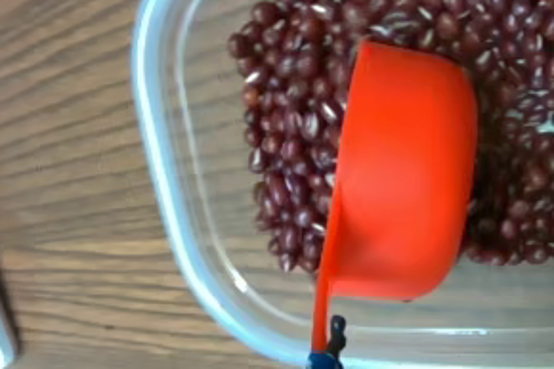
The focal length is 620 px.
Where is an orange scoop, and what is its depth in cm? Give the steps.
Position in the image: (405, 163)
Opposite edges: (333, 195), (465, 216)
Size in pixels = √((465 − 333)² + (216 − 195)²) = 134 px
Physical size ≈ 3.1 cm
Depth = focal length × physical size / size in pixels = 620 × 3.1 / 134 = 14.3 cm
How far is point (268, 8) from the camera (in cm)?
16.8
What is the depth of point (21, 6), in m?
0.27
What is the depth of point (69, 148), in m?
0.28
